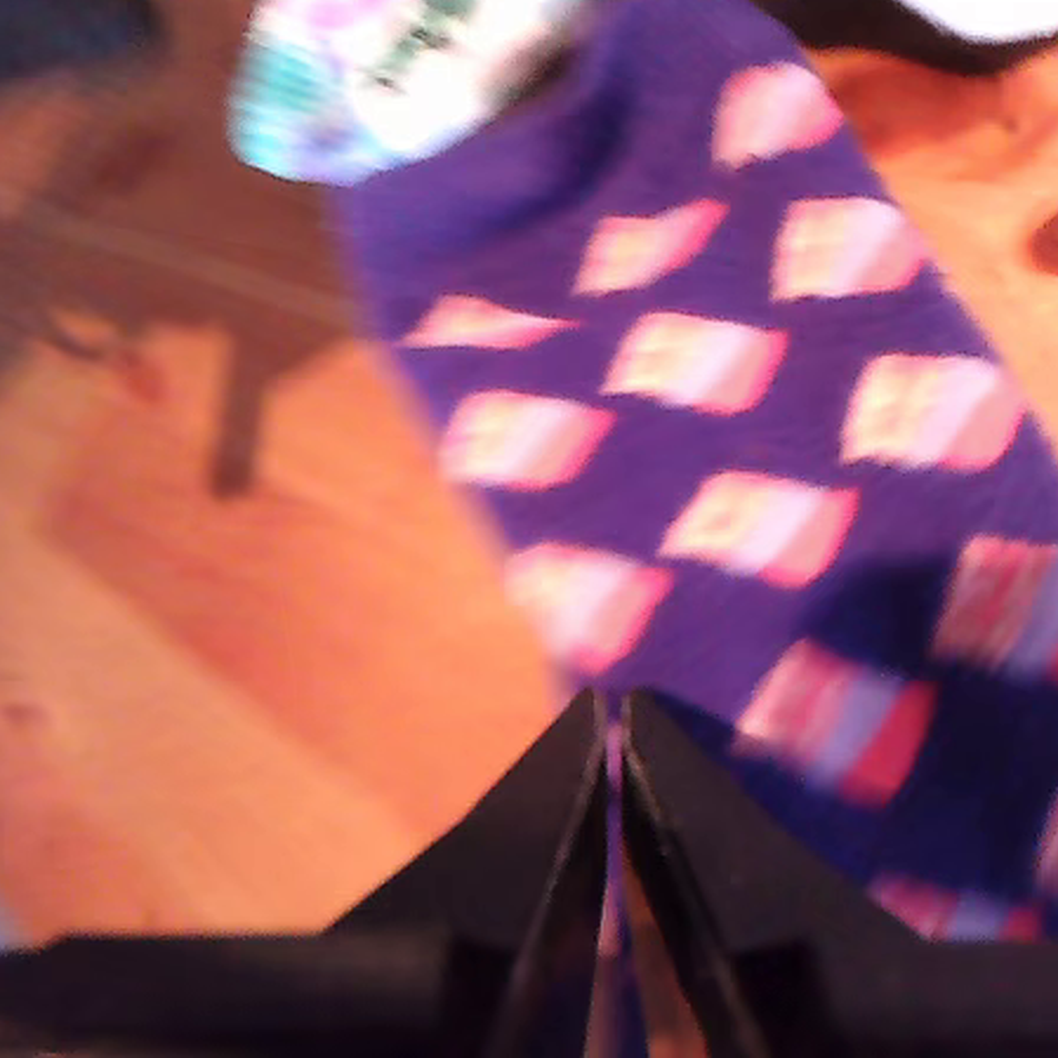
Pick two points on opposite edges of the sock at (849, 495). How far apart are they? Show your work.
Physical size: about 7.1 cm
Edges: (572, 683), (1013, 384)
Size in pixels = sqrt((1013 - 572)^2 + (683 - 384)^2) = 533 px
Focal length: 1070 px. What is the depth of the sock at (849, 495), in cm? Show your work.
Depth = focal length * physical size / size in pixels = 1070 * 7.1 / 533 = 14.3 cm
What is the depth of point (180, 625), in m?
0.278
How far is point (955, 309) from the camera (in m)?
0.148
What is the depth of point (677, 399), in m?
0.162
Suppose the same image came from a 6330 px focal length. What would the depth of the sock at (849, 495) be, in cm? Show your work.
Depth = focal length * physical size / size in pixels = 6330 * 7.1 / 533 = 84.3 cm
